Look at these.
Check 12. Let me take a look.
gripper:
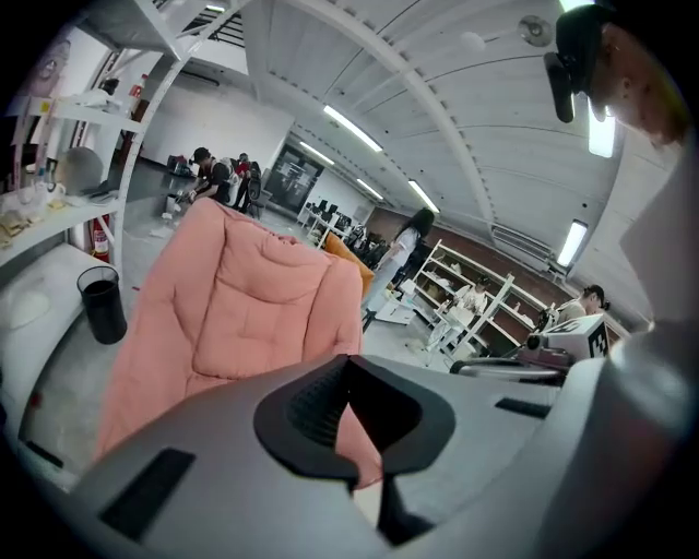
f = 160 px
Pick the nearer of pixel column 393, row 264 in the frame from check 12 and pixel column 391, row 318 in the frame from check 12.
Going with pixel column 393, row 264 in the frame from check 12.
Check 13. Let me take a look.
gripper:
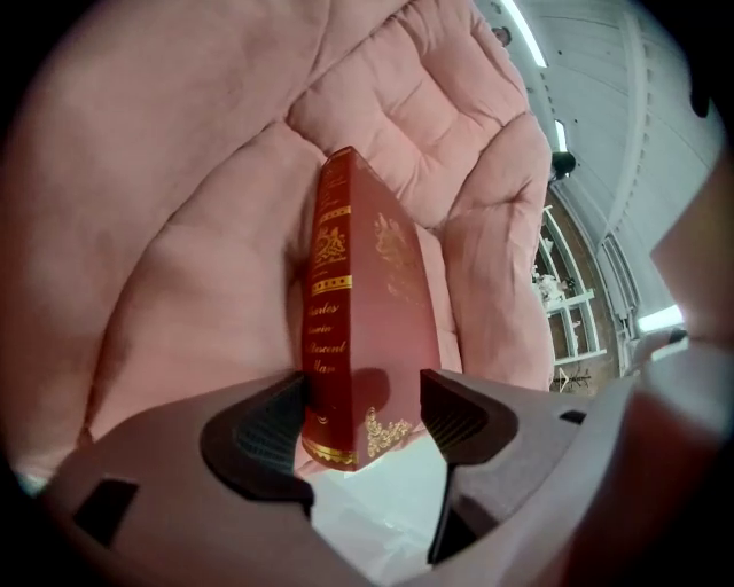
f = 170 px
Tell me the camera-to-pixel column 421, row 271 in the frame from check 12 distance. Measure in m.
Estimated at 4.25 meters.
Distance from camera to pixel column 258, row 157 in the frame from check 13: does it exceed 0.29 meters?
no
